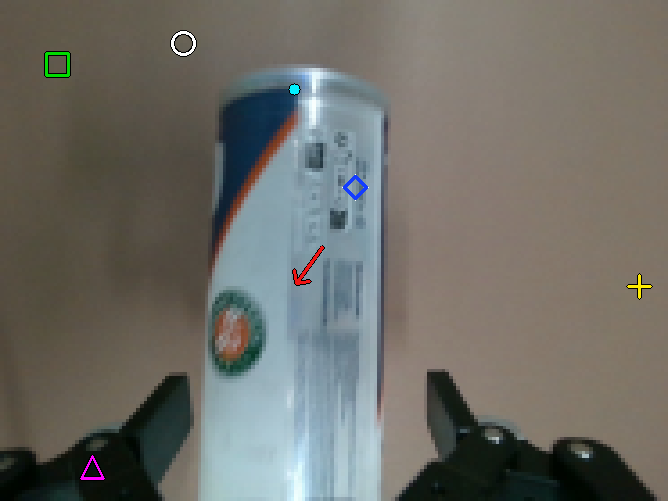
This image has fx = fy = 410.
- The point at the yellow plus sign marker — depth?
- approx. 25.1 cm
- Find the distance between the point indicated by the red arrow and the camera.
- approx. 12.8 cm
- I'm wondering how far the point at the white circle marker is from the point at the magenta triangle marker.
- approx. 22.1 cm
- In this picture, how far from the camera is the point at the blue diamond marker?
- approx. 13.8 cm
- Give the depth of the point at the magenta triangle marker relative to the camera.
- approx. 9.4 cm
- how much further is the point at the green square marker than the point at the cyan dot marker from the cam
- approx. 8.8 cm
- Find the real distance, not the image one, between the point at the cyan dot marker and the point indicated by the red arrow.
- approx. 6.3 cm
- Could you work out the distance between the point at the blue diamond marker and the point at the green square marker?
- approx. 19.6 cm
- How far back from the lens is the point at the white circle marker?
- approx. 23.1 cm
